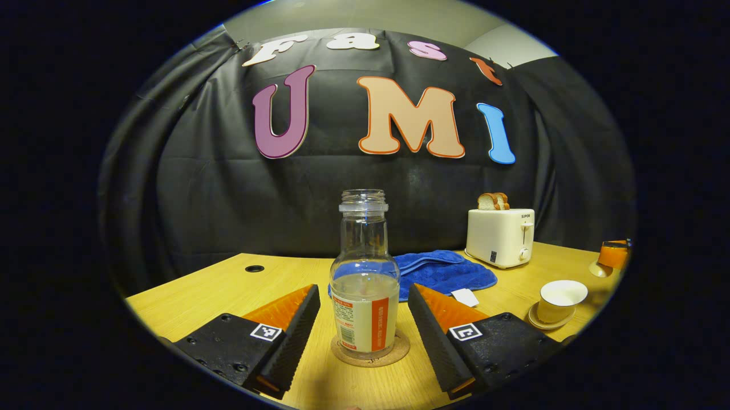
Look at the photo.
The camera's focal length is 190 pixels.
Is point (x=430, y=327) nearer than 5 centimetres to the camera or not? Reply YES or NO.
NO.
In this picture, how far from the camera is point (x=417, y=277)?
Approx. 30.9 centimetres.
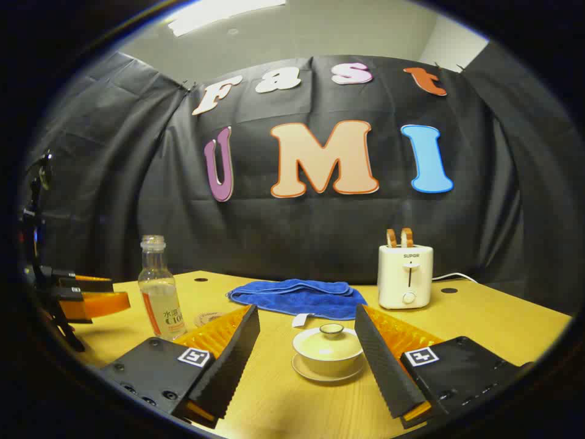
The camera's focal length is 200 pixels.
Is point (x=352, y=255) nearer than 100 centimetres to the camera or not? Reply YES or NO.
YES.
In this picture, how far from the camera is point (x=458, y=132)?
Approx. 50.7 centimetres.
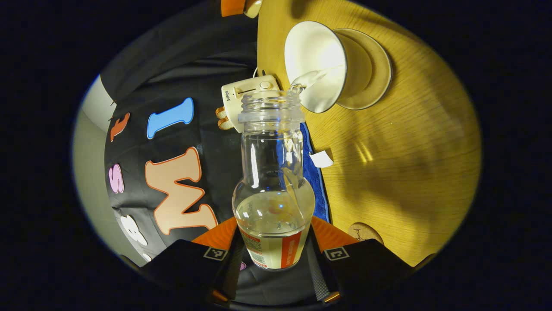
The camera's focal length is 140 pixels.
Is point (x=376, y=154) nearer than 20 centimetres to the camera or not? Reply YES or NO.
YES.
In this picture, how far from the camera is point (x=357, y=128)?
Approx. 13.2 centimetres.
